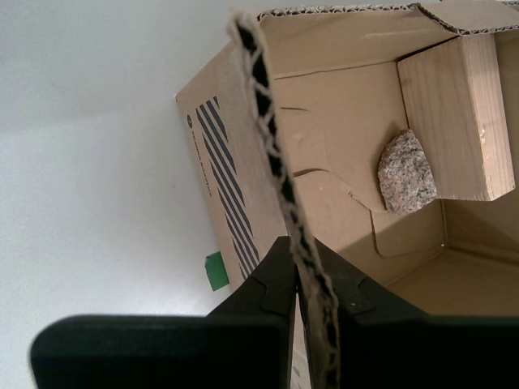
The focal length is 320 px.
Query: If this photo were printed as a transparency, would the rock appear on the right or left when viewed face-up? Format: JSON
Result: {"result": "right"}
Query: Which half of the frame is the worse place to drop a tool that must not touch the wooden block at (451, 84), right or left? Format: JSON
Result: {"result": "right"}
